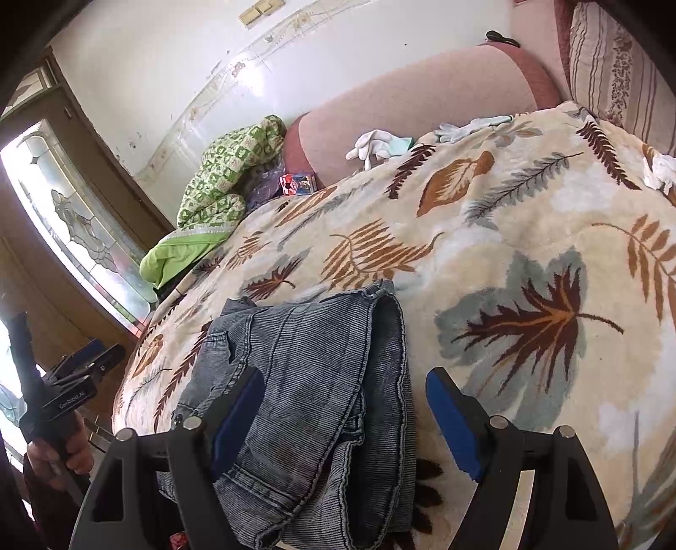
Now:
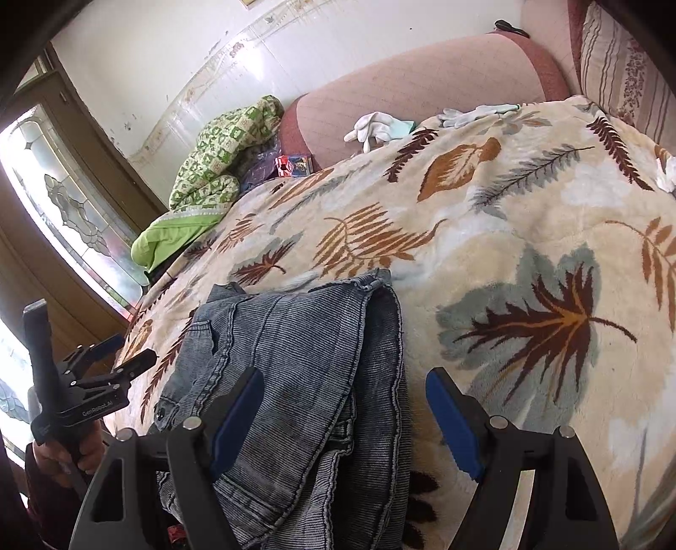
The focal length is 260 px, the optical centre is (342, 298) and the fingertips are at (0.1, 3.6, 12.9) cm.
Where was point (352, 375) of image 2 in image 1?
[361, 374]
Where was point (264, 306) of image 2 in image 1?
[280, 316]
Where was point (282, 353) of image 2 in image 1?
[298, 357]
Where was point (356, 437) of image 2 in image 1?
[366, 428]
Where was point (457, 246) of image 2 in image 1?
[452, 256]
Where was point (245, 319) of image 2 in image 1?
[261, 328]
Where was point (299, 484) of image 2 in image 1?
[315, 473]
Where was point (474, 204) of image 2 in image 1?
[468, 218]
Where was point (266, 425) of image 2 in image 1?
[284, 421]
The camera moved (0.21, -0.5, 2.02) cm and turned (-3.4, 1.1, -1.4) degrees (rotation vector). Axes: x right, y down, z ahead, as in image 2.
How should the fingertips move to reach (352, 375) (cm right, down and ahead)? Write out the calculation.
Same point in image 1: (361, 374)
Lens distortion: small
Corrected for the turn = (361, 374) rotated by (3.4, -1.1, 1.4) degrees = (354, 358)
Shift in y = 358 − 375 = -17 px
Pixels from centre = 358 − 298 = 60 px
Depth = (focal length × move down − pixels from centre × move ahead) ÷ shift = (260 × (-0.5) − 60 × 2.02) ÷ (-17) = (-130 − 121.2) ÷ (-17) = -251.2 ÷ (-17) = 14.8 cm
Right of the camera = (x − centre x) × depth ÷ focal length = (352 − 342) × 14.8 ÷ 260 = 0.6 cm
Down from the camera = (y − centre y) × depth ÷ focal length = (375 − 298) × 14.8 ÷ 260 = 4.4 cm
Offset = (right, down, depth) − fingertips = (0.6, 4.4, 14.8) − (0.1, 3.6, 12.9) = (0.5, 0.8, 1.9) cm
Between the fingers? no
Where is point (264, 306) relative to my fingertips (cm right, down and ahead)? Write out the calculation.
Same point in image 1: (280, 316)
Lens distortion: small
Corrected for the turn = (280, 316) rotated by (3.4, -1.1, 1.4) degrees = (275, 299)
Shift in x = 275 − 264 = 11 px
Pixels from centre = 275 − 342 = -67 px
Depth = (focal length × move right − pixels from centre × move ahead) ÷ shift = (260 × 0.21 − (-67) × 2.02) ÷ 11 = (54.6 − (-135.34)) ÷ 11 = 189.94 ÷ 11 = 17.3 cm
Right of the camera ≈ -5.4 cm
Down from the camera ≈ 0.6 cm
Offset = (right, down, depth) − fingertips = (-5.4, 0.6, 17.3) − (0.1, 3.6, 12.9) = (-5.5, -3.0, 4.4) cm
Between the fingers? no
